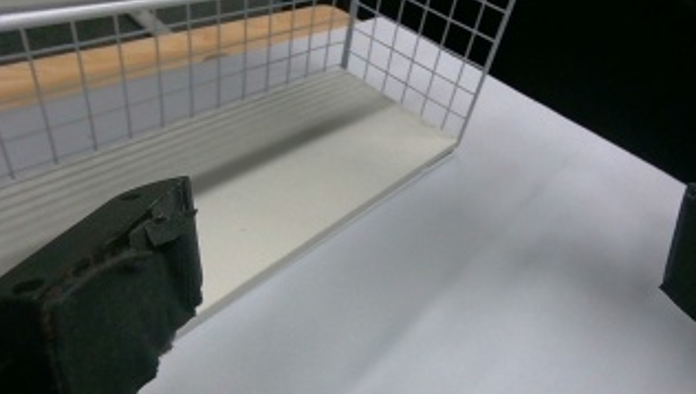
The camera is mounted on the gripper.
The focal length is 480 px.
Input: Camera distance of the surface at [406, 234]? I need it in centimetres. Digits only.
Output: 36.4
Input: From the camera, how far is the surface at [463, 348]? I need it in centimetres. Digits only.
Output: 29.9
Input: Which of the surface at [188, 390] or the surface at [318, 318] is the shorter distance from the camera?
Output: surface at [188, 390]
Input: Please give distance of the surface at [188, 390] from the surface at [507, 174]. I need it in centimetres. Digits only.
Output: 32.3
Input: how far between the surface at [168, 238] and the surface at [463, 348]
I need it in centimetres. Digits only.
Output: 25.9
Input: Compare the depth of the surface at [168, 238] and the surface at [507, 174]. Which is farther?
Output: surface at [507, 174]
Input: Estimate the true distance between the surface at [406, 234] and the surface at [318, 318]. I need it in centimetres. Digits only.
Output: 10.1
